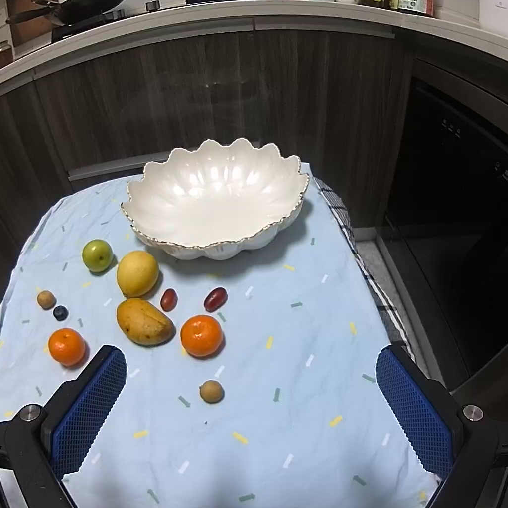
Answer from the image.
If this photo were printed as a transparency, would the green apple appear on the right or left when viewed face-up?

left

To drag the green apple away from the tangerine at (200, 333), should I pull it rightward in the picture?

no

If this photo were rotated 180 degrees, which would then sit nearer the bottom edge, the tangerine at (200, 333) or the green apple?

the green apple

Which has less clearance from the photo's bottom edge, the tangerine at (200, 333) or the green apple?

the tangerine

